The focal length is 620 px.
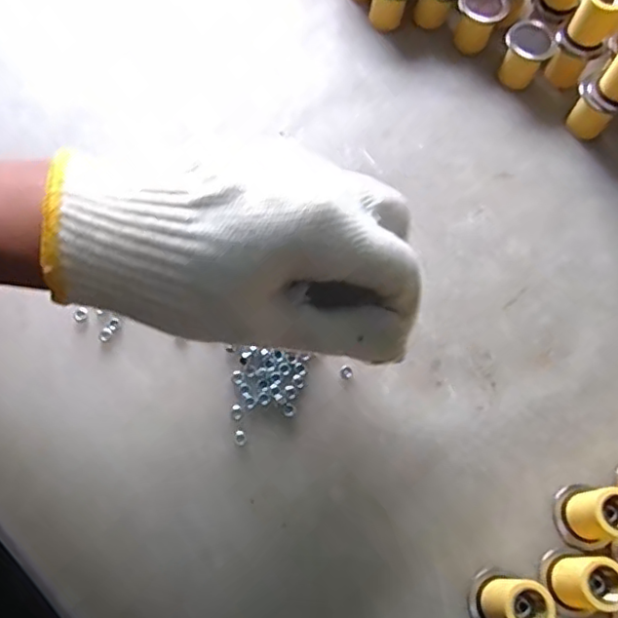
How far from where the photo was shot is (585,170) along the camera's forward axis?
15.63 inches

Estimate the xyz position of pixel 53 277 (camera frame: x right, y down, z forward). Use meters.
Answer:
(-0.086, -0.011, 0.206)

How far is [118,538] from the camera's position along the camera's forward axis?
29.2 centimetres

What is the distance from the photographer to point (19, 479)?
301 millimetres

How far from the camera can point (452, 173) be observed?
38.8 cm

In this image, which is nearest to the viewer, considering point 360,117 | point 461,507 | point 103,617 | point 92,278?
point 92,278

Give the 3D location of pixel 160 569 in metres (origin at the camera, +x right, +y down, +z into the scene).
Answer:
(-0.070, 0.122, 0.287)

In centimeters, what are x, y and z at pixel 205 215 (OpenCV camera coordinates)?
(-3.6, -3.2, 21.4)

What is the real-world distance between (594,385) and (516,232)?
0.098 m

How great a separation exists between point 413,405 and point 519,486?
66 millimetres

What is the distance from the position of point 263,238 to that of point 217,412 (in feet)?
0.421

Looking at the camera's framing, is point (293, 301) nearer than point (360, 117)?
Yes

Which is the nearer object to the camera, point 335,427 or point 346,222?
point 346,222

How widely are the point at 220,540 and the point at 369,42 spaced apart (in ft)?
1.076

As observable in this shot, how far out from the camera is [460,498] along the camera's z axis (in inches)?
12.25

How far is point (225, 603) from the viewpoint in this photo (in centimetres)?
28.1

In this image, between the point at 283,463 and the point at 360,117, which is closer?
the point at 283,463

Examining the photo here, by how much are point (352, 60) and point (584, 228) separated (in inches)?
7.15

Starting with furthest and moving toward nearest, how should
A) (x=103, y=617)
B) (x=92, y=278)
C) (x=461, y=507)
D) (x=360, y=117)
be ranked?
(x=360, y=117)
(x=461, y=507)
(x=103, y=617)
(x=92, y=278)

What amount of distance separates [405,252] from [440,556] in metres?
0.152

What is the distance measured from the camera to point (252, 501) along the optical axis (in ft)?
0.981

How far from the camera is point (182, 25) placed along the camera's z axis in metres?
0.428

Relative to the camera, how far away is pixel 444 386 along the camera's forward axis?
1.096 feet
